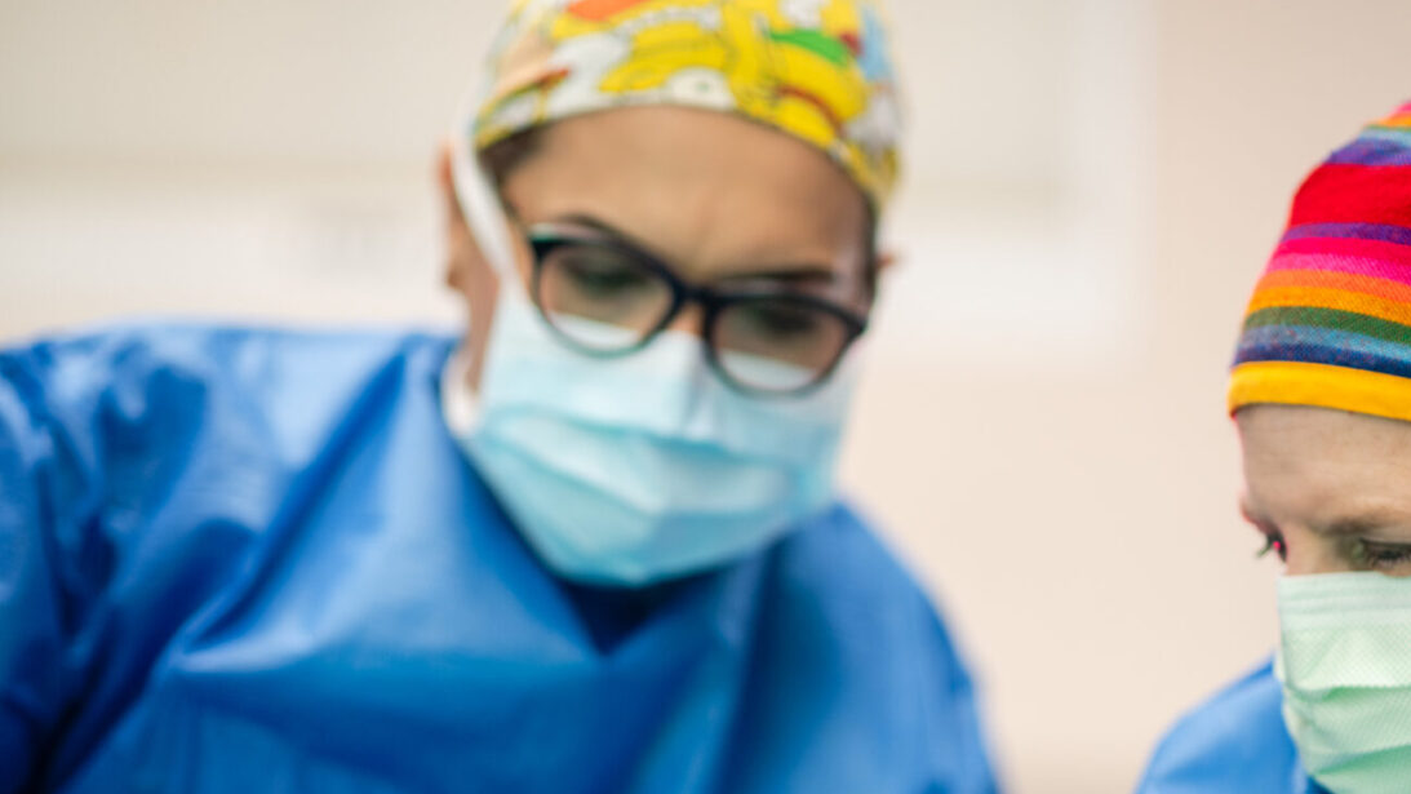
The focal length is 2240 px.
how long is the thing, the black framed eyeglasses located at (649, 302)
Report lengths in cm. Format: JSON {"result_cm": 13.8}
